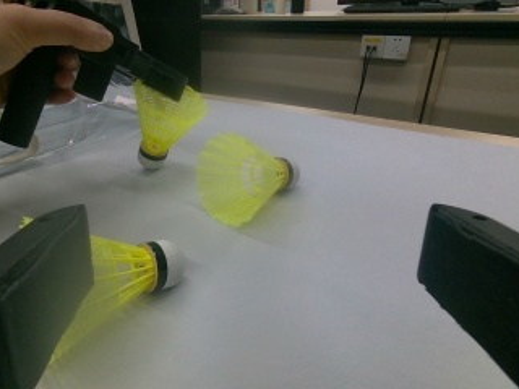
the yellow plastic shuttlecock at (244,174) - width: 6.0 centimeters
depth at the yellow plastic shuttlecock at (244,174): 27.0 centimeters
